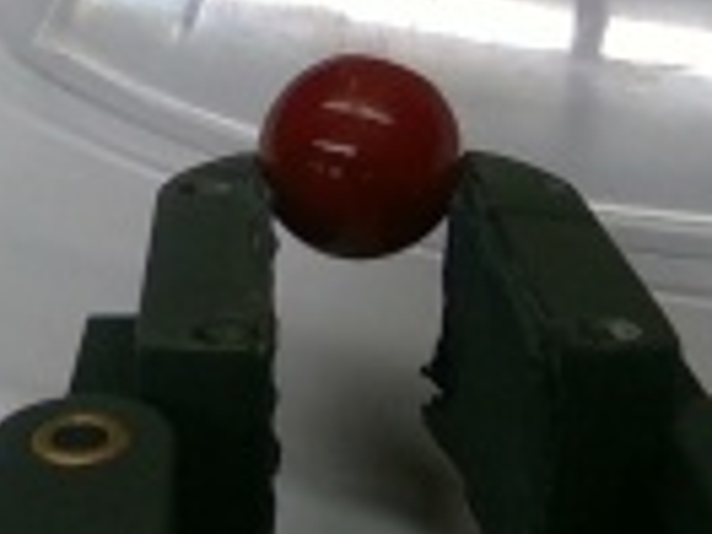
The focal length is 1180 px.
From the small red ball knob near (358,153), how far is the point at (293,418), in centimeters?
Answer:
Around 5 cm, point to point.
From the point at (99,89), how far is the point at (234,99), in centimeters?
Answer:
Around 2 cm, point to point.
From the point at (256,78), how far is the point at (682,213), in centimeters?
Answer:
Around 5 cm, point to point.
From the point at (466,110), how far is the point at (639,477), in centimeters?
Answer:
Around 7 cm, point to point.
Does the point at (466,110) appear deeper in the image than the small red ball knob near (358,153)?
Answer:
yes
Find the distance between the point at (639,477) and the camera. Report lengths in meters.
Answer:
Depth: 0.07 m.
